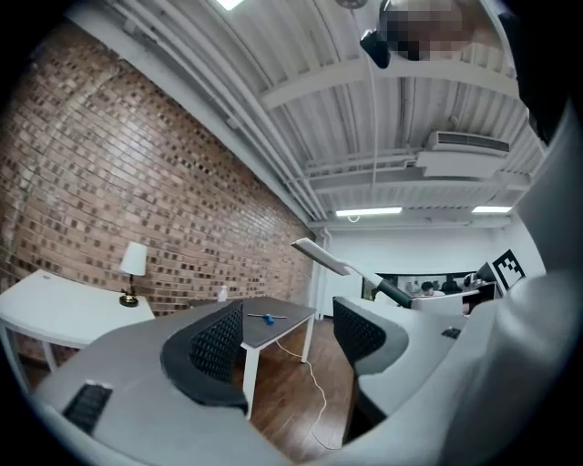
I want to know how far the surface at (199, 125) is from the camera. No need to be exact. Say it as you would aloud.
One thousand forty-seven millimetres.
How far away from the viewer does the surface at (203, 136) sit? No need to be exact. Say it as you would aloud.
One thousand one hundred twenty millimetres.
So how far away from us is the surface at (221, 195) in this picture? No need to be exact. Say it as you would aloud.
One thousand three hundred eighty-five millimetres.
